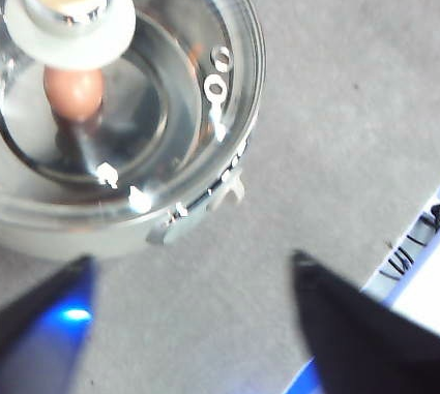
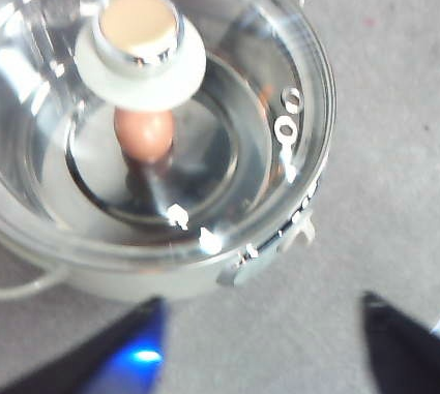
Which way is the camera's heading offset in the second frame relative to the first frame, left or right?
left
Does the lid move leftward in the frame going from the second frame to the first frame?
yes
